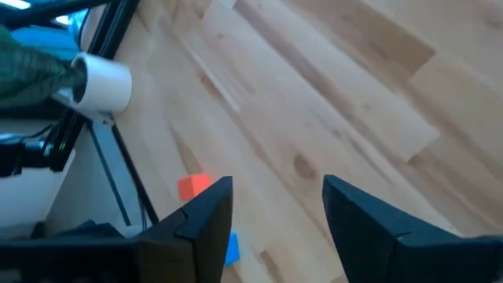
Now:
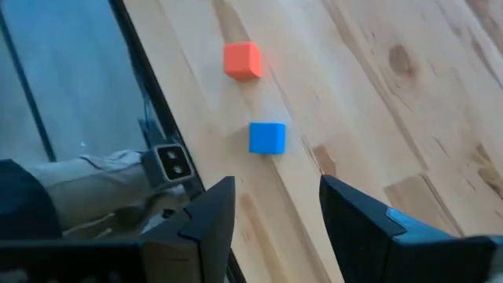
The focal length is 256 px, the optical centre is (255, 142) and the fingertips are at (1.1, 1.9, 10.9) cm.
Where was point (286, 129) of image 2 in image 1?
[237, 238]
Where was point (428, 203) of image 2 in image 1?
out of view
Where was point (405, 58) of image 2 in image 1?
[306, 166]
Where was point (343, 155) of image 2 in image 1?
[282, 258]
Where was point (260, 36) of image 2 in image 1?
[209, 165]
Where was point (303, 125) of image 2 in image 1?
[248, 233]
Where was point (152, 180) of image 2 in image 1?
out of view
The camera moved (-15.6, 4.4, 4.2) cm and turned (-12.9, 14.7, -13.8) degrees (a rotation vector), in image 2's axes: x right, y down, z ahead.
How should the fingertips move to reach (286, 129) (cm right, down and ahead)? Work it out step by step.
Same point in image 1: (237, 238)
Lens distortion: small
Corrected for the turn = (237, 238) rotated by (12.9, -14.7, 13.8) degrees = (155, 166)
Parallax in x = 155 − 286 = -131 px
Pixels from centre = 155 − 255 = -100 px
Depth = (focal length × move right − pixels from centre × move ahead) / parallax = (256 × (-15.6) − (-100) × 4.2) / (-131) = (-3993.6 − (-420)) / (-131) = -3573.6 / (-131) = 27.3 cm
Right of the camera = (x − centre x) × depth / focal length = (286 − 255) × 27.3 / 256 = 3.3 cm
Down from the camera = (y − centre y) × depth / focal length = (129 − 142) × 27.3 / 256 = -1.4 cm
Offset = (right, down, depth) − fingertips = (3.3, -1.4, 27.3) − (1.1, 1.9, 10.9) = (2.2, -3.3, 16.4) cm
If I closed now, would that point be between the fingertips? no
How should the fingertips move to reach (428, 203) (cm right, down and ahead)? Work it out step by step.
Same point in image 1: out of view, so can't triangulate
Estimated depth ≈ 23.0 cm
Right of the camera ≈ 15.7 cm
Down from the camera ≈ 5.6 cm
Offset = (right, down, depth) − fingertips = (15.7, 5.6, 23.0) − (1.1, 1.9, 10.9) = (14.6, 3.7, 12.1) cm
If I closed now, would that point be between the fingertips? no
